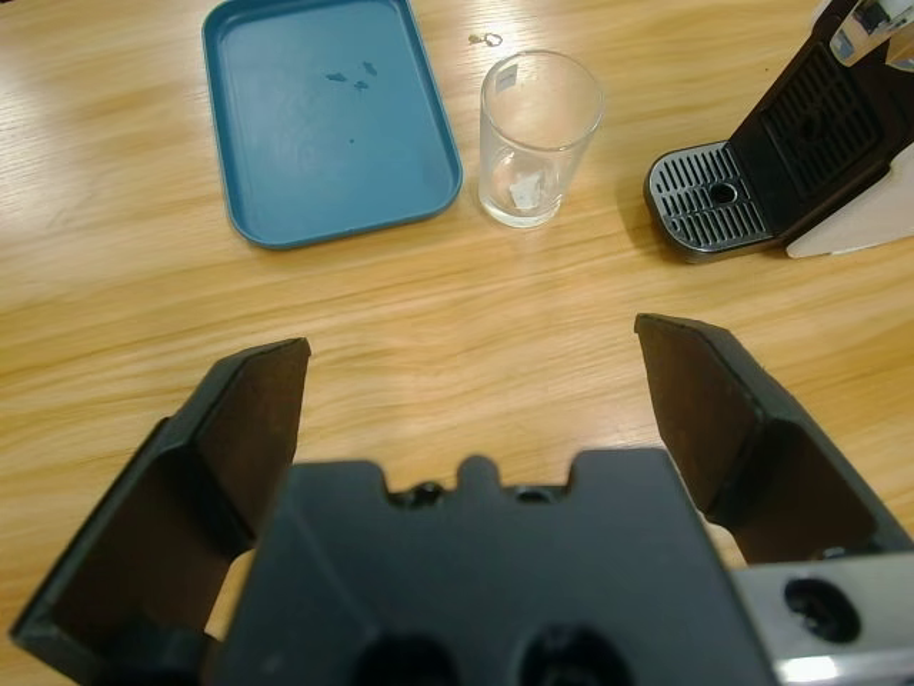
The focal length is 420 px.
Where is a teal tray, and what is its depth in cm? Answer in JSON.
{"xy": [329, 123], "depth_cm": 33.0}
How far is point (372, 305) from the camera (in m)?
0.299
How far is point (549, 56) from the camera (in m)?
0.252
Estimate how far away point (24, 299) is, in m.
0.290
